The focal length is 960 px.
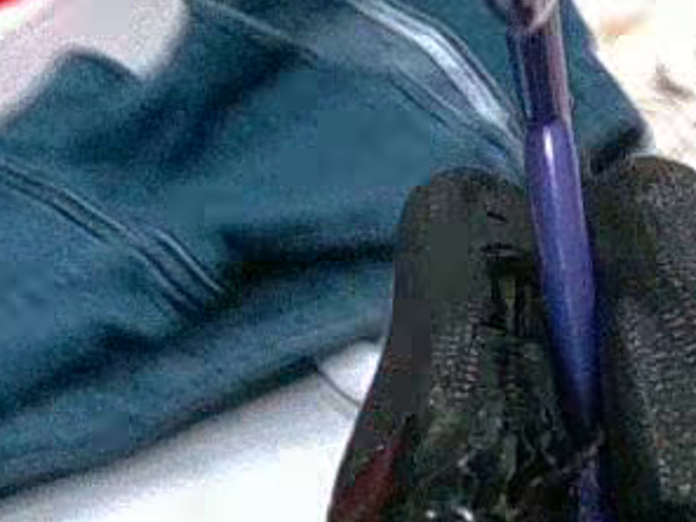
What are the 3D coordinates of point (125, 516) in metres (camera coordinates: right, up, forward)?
(-0.050, -0.058, 0.241)

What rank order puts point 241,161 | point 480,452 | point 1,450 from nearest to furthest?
point 480,452 → point 1,450 → point 241,161

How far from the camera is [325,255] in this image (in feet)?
0.935

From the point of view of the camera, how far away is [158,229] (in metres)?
0.292

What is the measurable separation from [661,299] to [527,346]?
0.010 m

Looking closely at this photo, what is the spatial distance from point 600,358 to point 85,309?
22.8 centimetres

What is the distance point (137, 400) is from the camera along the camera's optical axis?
0.266 metres

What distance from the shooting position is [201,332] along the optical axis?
0.283m

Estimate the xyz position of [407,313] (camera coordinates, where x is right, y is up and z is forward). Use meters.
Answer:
(0.005, -0.004, 0.075)

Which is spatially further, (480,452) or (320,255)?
(320,255)

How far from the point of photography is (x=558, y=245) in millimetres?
76

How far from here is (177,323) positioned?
28.6cm

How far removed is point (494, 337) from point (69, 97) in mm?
394

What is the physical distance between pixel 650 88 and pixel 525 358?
0.268 metres

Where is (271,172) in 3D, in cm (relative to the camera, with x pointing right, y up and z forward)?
(-2.6, 3.1, 33.7)

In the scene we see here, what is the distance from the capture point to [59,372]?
0.903 feet

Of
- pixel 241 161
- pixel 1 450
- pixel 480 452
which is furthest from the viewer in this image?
pixel 241 161

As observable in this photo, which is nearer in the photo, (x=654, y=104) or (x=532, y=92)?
(x=532, y=92)

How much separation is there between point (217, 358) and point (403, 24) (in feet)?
0.537

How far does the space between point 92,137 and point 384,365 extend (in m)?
0.329

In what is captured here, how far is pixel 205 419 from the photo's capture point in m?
0.267

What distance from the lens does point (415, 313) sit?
0.074 meters

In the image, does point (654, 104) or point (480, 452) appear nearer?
point (480, 452)
